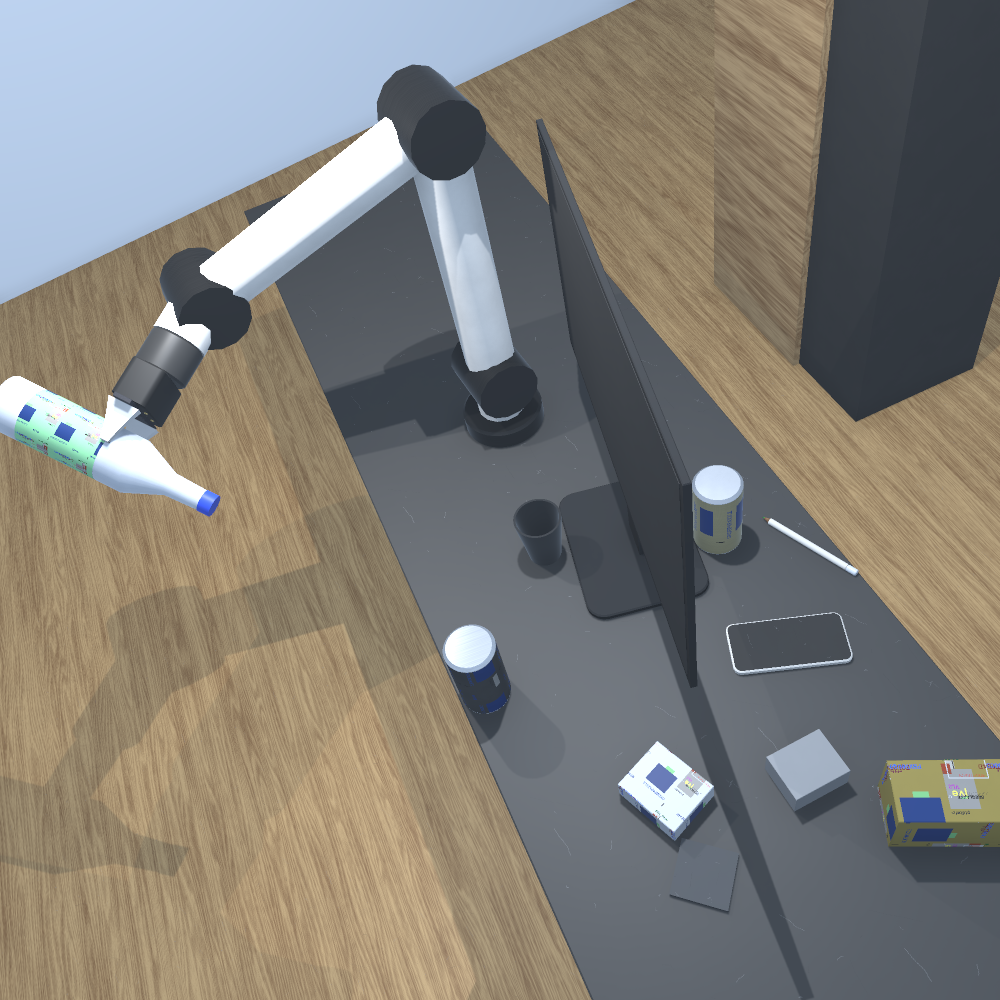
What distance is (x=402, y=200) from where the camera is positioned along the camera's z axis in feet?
6.507

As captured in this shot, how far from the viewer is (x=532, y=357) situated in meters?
1.634

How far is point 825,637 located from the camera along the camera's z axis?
4.003 feet

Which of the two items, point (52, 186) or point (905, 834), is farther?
point (52, 186)

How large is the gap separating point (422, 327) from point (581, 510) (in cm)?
52.7

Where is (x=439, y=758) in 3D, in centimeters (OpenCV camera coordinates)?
(-12.4, 52.8, 196.8)

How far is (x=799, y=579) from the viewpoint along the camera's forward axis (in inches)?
50.65

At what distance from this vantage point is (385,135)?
3.719 feet

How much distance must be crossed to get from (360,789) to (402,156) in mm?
1299

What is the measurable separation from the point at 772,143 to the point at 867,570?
0.949 metres

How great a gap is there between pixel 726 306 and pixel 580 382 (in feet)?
3.952

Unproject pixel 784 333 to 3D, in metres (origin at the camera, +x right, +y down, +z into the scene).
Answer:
(0.715, -0.418, 2.419)

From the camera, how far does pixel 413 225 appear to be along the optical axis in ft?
6.312

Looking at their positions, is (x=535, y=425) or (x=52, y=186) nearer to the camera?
(x=535, y=425)

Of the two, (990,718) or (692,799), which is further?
(990,718)

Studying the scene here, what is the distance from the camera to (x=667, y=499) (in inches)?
35.08

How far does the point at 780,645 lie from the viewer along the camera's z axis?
48.20 inches
